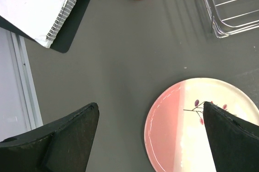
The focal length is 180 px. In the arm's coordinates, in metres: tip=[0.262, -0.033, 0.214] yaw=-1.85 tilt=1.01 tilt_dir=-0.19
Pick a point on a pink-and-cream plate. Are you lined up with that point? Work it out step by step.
Pink-and-cream plate: at (184, 138)
Where the gripper would land if it went straight down: (165, 106)
Offset right in the picture ≈ 0.032 m
Offset up in the picture ≈ -0.057 m
Picture right, in the arm's axes = (cos(yaw), sin(yaw)) = (cos(-1.85), sin(-1.85)) = (-0.276, -0.961)
Picture up, in the arm's axes = (-sin(yaw), cos(yaw)) = (0.961, -0.276)
Move = offset right * picture right + offset up * picture up = 0.032 * (-0.276, -0.961) + (-0.057) * (0.961, -0.276) = (-0.064, -0.015) m
Goal = tip + move = (0.262, -0.033) + (-0.064, -0.015) = (0.198, -0.048) m
Length of the move = sqrt((-0.064)^2 + (-0.015)^2) = 0.066 m
Lined up (within 0.02 m)? 0.066 >= 0.02, so no
